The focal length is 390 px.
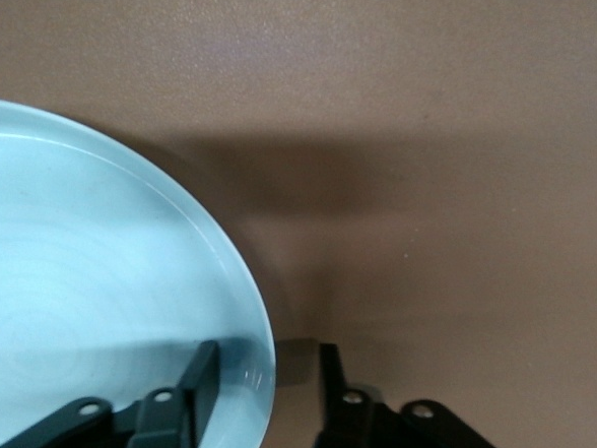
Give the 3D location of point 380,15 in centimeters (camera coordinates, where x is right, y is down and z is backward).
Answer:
(2.6, -6.7, -12.5)

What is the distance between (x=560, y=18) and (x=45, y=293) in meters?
0.20

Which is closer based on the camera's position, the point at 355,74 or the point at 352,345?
the point at 355,74

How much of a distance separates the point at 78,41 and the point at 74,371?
12.1 centimetres

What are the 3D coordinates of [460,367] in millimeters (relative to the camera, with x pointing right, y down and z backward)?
(67, 60, -163)

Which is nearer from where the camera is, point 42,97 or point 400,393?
point 42,97

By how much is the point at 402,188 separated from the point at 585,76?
71 mm

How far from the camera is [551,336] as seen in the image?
0.526 feet

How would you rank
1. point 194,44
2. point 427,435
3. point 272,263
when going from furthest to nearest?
point 272,263, point 194,44, point 427,435

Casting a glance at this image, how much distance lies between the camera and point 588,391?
169mm

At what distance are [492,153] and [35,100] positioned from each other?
157 mm

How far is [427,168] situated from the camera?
0.14 metres

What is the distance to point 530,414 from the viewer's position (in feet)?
0.56

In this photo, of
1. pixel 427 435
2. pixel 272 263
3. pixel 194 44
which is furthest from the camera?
pixel 272 263

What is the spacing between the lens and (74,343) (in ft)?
0.49

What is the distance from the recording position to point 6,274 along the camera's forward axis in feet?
0.47

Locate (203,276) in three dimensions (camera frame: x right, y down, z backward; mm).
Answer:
(-35, 19, -145)

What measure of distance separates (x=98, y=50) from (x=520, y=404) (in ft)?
0.70

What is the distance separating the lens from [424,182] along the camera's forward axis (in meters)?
0.14

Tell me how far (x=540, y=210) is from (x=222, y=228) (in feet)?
0.39

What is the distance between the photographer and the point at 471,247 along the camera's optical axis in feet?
0.49

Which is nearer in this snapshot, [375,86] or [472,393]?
[375,86]

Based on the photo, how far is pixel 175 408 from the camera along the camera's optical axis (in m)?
0.11
